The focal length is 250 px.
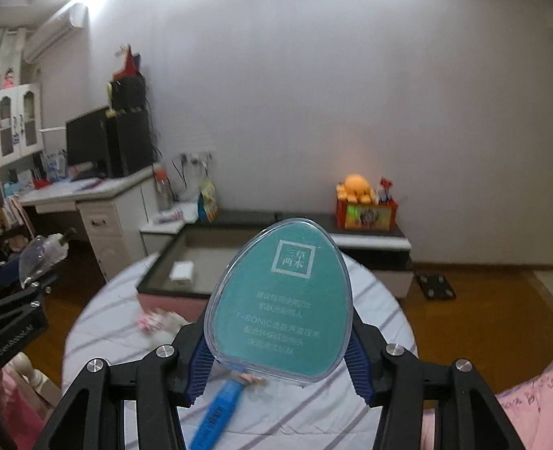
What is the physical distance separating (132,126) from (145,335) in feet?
4.182

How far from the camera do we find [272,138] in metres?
1.360

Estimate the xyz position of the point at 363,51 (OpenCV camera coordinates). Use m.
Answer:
(0.472, -0.970, 1.076)

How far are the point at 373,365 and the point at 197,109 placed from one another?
1530mm

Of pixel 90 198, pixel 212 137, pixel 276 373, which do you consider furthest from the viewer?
pixel 212 137

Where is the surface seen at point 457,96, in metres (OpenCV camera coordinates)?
(1.101, -0.812, 1.080)

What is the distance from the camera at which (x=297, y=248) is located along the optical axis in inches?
3.90

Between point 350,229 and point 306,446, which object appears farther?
point 350,229

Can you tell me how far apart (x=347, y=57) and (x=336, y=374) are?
142.8 centimetres

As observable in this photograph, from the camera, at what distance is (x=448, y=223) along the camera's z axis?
143.5cm

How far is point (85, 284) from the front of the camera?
4.699ft

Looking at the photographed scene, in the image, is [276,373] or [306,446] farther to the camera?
[306,446]

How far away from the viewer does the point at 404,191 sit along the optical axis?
1396mm

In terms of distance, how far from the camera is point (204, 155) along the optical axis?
1435mm

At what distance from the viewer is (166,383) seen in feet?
0.195

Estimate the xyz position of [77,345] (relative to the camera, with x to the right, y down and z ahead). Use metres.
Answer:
(-0.316, 0.183, 0.264)

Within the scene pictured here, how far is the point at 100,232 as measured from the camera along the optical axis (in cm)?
110.4

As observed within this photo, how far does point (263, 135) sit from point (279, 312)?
1.384 meters

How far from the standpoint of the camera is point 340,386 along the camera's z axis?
9.67 inches

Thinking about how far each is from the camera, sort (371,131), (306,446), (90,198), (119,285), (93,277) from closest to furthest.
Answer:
1. (306,446)
2. (119,285)
3. (90,198)
4. (371,131)
5. (93,277)

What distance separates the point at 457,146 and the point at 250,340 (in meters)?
1.707

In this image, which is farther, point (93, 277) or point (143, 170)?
point (93, 277)

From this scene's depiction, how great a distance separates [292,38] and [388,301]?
1364 mm
